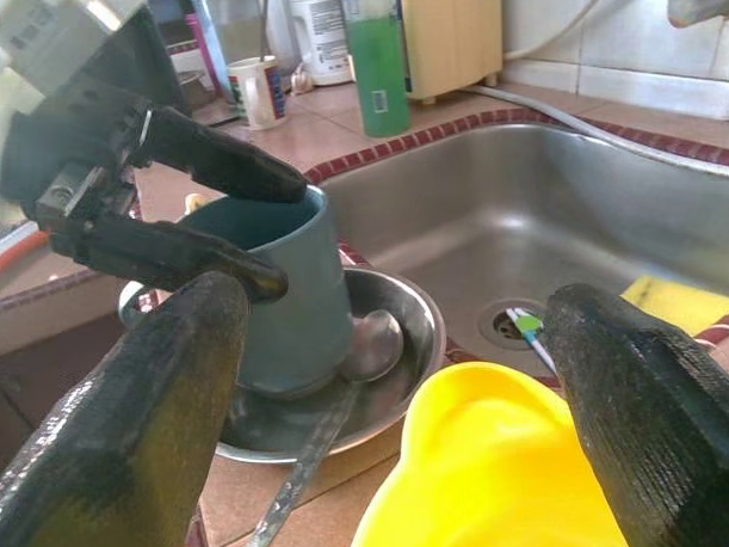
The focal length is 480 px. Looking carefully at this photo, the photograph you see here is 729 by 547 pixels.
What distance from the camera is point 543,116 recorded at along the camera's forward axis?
57.3cm

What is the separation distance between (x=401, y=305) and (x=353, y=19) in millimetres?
388

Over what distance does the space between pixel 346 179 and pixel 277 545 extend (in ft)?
1.378

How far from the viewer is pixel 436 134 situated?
23.33 inches

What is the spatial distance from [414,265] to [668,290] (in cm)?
27.8

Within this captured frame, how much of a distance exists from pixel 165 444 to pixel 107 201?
137 mm

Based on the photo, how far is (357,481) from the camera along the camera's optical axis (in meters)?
0.214

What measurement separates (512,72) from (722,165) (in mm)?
363

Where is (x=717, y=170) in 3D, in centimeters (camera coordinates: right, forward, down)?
(29.5, 39.8, -8.6)

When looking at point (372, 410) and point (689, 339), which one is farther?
point (372, 410)

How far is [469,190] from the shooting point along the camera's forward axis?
0.633 metres

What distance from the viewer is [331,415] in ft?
0.785

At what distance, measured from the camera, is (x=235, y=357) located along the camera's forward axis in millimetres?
94

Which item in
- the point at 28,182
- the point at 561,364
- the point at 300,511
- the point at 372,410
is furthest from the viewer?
the point at 372,410

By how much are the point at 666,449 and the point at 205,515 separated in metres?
0.203

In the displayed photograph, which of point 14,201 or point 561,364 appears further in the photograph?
point 14,201

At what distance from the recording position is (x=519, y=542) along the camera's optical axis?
0.462ft

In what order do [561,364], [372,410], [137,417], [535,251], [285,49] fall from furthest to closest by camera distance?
[285,49], [535,251], [372,410], [561,364], [137,417]

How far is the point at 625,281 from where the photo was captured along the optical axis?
0.517 meters

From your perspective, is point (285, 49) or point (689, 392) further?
point (285, 49)

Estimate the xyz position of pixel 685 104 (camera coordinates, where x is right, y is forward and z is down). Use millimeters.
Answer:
(333, 495, -175)

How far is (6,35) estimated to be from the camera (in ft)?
0.442

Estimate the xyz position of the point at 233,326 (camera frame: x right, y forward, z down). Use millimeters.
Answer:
(-25, 92, 10)
